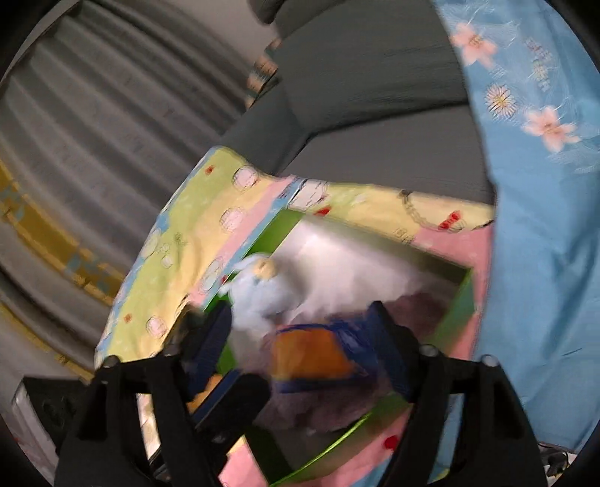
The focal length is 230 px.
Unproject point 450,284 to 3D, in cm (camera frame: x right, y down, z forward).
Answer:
(11.8, 3.1, 15.4)

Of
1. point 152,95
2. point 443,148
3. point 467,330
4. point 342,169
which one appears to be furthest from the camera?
point 152,95

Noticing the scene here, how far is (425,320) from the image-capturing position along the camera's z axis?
6.43 inches

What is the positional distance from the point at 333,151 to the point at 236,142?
13.09 inches

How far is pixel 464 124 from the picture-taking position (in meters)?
0.281

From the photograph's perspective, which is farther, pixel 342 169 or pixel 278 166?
pixel 278 166

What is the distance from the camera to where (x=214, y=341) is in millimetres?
85

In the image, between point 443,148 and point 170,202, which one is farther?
point 170,202

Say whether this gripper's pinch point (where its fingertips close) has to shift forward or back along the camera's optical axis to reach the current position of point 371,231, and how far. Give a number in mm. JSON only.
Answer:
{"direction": "forward", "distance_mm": 62}

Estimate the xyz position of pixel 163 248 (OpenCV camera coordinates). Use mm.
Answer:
(-426, 11, 623)

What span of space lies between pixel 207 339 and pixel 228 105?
129.4 cm

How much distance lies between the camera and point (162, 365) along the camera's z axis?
0.200 feet

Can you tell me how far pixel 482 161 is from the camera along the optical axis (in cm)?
22.5

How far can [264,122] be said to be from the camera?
697 millimetres

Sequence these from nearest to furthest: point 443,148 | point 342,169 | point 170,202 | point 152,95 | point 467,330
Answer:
point 467,330
point 443,148
point 342,169
point 170,202
point 152,95

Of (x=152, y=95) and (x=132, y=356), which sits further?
(x=152, y=95)

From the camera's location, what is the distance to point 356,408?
11.1 centimetres

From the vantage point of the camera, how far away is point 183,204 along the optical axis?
619mm

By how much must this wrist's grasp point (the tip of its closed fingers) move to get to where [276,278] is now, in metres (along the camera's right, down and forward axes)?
(-0.028, 0.000, 0.117)

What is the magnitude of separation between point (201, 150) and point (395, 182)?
1036 millimetres

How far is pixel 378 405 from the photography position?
0.323 ft

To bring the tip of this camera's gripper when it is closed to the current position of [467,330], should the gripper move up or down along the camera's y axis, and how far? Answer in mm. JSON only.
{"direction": "down", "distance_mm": 35}

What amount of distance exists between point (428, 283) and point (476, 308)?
0.053 m

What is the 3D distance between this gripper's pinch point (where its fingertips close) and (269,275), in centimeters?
12.0

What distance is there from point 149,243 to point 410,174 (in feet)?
2.507

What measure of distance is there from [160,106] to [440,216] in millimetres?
1262

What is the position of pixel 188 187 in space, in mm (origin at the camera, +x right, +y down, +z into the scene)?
(-344, -177, 631)
